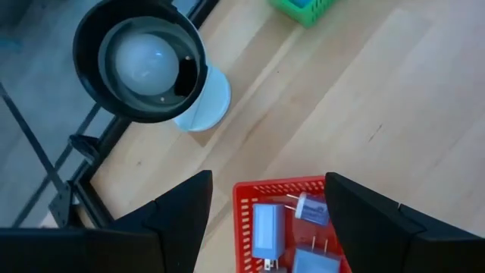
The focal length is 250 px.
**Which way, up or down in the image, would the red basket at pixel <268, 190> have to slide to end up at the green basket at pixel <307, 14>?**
up

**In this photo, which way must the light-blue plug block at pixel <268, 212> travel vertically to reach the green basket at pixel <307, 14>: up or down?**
up

